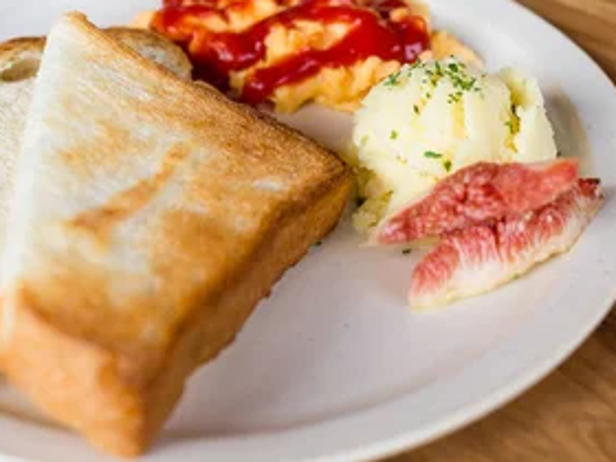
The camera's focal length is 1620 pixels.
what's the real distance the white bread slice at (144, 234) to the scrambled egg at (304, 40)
10.8 cm
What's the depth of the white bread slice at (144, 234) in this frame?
45.4 cm
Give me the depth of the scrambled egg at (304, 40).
53.6 cm
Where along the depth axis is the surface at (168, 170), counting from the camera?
47.4 cm
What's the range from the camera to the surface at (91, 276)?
44.1 cm
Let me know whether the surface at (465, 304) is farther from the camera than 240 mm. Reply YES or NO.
YES
